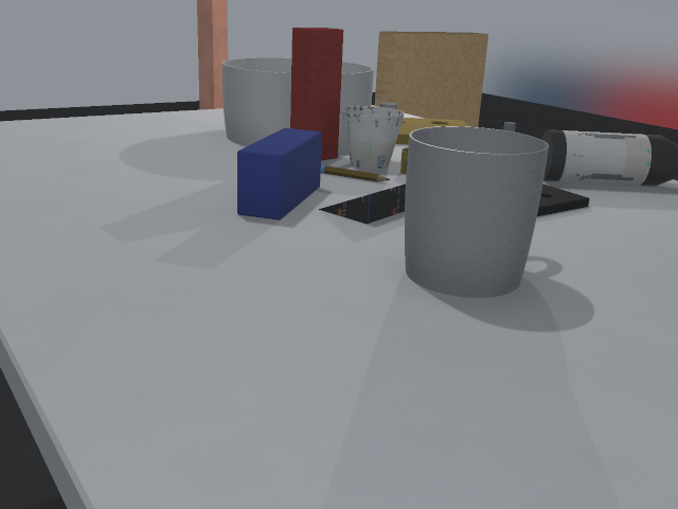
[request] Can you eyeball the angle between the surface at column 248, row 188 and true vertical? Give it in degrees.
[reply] Approximately 0°.
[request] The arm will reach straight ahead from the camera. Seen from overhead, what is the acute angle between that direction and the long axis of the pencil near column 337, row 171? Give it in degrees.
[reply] Approximately 65°.
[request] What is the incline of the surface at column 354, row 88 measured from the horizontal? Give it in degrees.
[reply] Approximately 89°.
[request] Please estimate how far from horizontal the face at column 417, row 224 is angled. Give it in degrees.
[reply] Approximately 87°.
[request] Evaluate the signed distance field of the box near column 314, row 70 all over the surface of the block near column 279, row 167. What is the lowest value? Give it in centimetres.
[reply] Approximately 9.8 centimetres.
